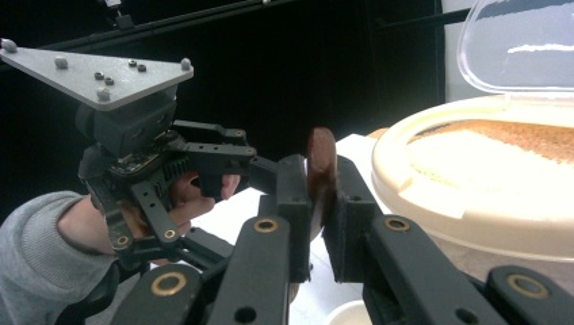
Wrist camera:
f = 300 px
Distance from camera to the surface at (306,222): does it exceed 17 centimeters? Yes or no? No
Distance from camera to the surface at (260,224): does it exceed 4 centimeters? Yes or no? Yes
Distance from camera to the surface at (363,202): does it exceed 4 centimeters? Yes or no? Yes
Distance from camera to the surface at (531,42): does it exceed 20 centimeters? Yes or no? Yes
